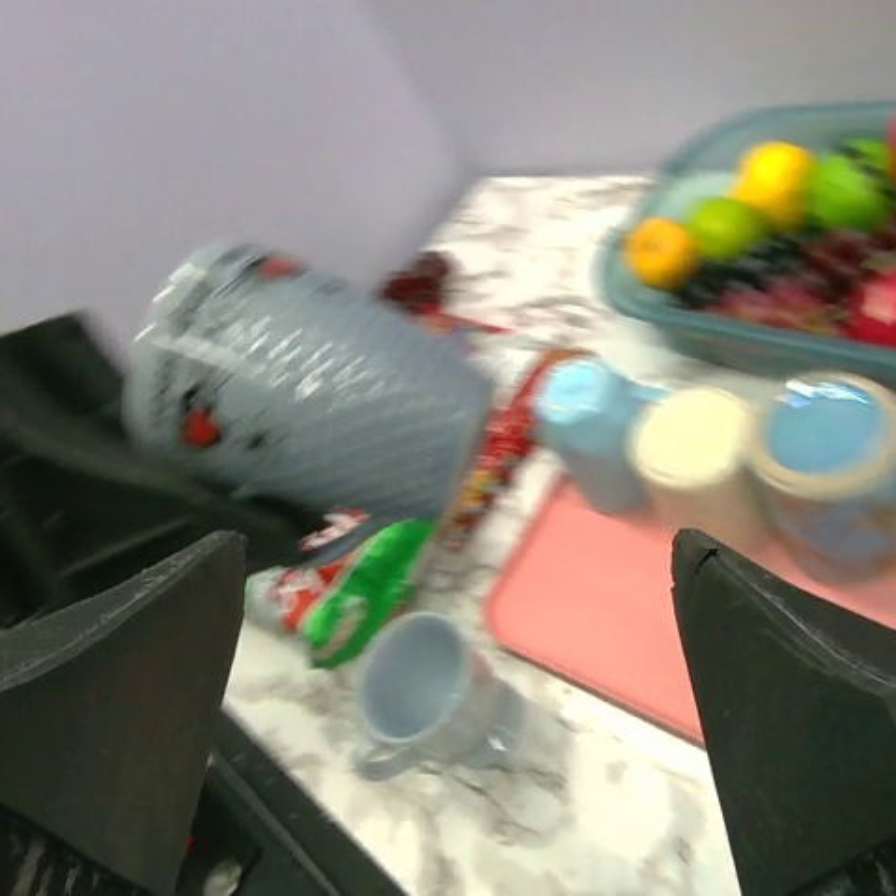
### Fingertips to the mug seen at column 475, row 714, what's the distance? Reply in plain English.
Straight-line range from the fingertips to the mug seen at column 475, row 714: 34.4 cm.

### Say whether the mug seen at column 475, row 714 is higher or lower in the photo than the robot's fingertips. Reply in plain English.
In the photo, the mug seen at column 475, row 714 appears lower than the robot's fingertips.

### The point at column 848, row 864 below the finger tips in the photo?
Yes.

